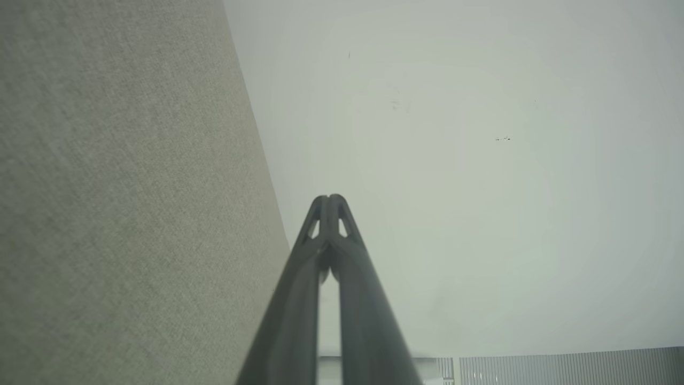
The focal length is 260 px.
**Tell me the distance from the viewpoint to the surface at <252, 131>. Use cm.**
Close to 37.5 cm.

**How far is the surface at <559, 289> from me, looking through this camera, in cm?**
The surface at <559, 289> sits about 84.5 cm away.

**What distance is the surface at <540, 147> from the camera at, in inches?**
Estimated at 25.4 in.

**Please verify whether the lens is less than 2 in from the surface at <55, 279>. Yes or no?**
No

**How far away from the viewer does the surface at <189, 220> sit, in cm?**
Around 22.2 cm.

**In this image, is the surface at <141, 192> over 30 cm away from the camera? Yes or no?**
No

